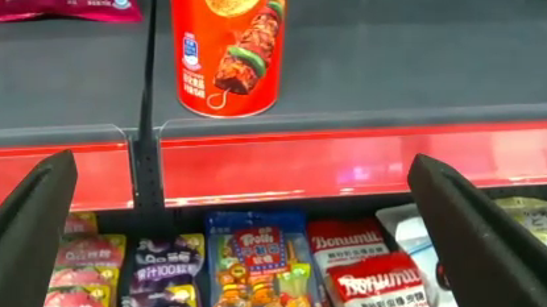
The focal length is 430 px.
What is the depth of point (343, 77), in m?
0.297
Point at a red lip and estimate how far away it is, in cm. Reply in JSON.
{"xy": [345, 152], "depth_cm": 25.2}
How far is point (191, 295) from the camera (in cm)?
62.0
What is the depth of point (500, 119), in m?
0.255
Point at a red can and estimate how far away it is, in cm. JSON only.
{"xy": [227, 21], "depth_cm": 22.0}
